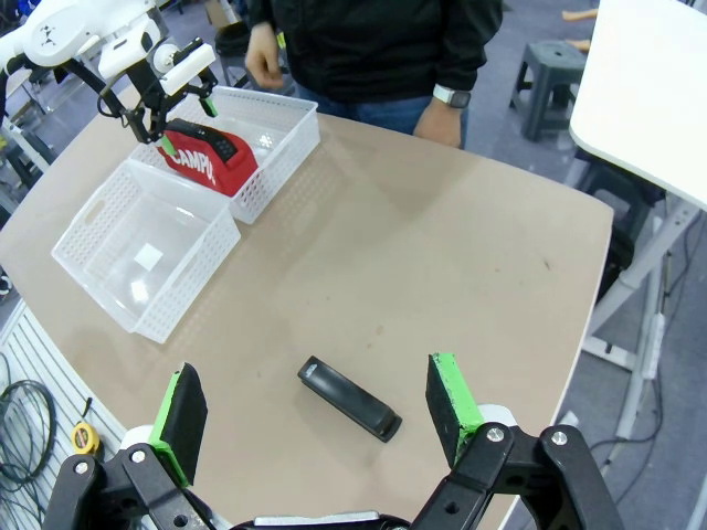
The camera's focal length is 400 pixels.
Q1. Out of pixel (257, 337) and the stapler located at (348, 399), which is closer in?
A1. The stapler located at (348, 399)

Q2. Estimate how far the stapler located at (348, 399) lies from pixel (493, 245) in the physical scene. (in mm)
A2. ~265 mm

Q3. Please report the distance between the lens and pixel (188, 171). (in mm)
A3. ~623 mm

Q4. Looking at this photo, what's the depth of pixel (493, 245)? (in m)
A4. ~0.490 m

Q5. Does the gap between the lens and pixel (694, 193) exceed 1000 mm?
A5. No

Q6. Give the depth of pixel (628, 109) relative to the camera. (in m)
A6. ~0.578 m

